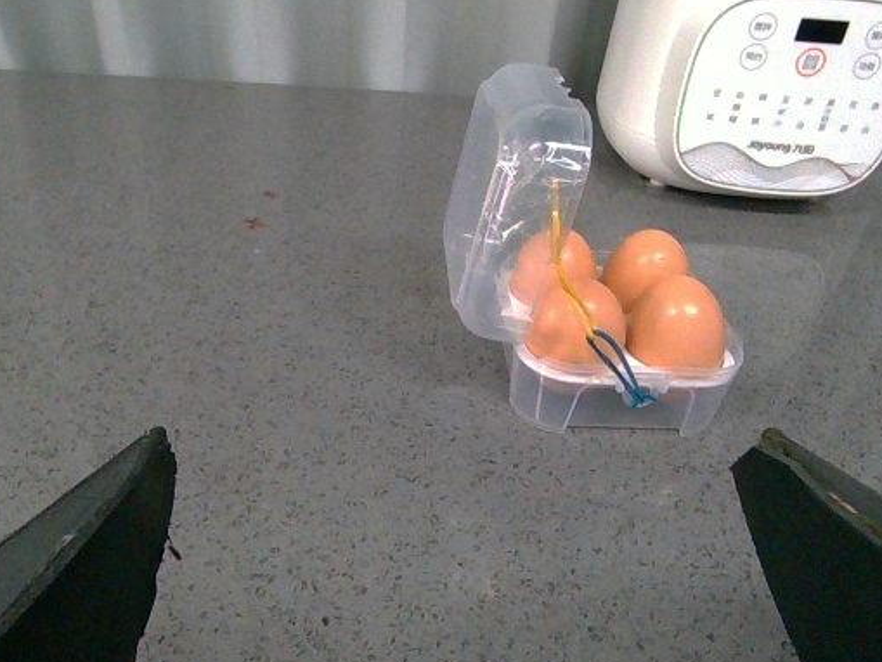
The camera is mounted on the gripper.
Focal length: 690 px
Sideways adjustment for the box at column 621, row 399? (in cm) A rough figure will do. Right: 9 cm
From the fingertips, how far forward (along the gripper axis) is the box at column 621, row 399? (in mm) Approximately 160 mm
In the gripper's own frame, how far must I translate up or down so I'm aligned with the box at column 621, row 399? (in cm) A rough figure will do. Down: 11 cm
